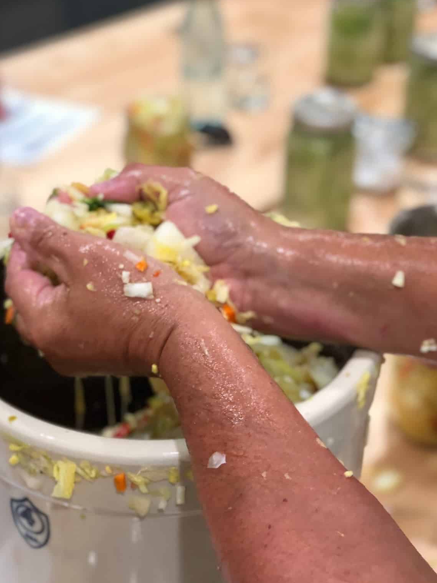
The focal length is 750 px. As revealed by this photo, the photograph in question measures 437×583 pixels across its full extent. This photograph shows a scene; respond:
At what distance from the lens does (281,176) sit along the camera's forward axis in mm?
1168

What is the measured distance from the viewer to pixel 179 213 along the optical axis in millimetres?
464

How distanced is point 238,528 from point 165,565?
0.06 m

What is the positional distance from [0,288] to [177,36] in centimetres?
128

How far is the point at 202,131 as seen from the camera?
4.07 feet

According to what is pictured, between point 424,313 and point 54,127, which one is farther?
point 54,127

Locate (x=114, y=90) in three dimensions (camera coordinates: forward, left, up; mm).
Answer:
(1416, 195, 379)

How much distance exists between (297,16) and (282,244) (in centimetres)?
144

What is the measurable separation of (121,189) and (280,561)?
241mm

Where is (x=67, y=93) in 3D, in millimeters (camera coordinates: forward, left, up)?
(1417, 285, 374)

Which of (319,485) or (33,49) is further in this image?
(33,49)

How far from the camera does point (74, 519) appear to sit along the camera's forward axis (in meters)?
0.37

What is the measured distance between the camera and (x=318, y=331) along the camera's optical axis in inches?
17.7

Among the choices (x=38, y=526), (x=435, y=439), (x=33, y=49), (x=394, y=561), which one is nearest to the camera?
(x=394, y=561)

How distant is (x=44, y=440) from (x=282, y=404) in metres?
0.11

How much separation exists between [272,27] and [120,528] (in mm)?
1521

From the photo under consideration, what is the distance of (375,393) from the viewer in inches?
17.1

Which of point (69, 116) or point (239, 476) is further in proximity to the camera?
point (69, 116)

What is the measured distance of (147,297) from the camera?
378 millimetres

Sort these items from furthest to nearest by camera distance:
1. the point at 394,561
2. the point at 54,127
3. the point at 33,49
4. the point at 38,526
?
the point at 33,49 → the point at 54,127 → the point at 38,526 → the point at 394,561

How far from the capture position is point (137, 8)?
398 cm

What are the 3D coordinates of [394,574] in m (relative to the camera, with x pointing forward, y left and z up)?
(0.32, -0.07, -0.12)

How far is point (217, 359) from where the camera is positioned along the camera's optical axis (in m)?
0.35
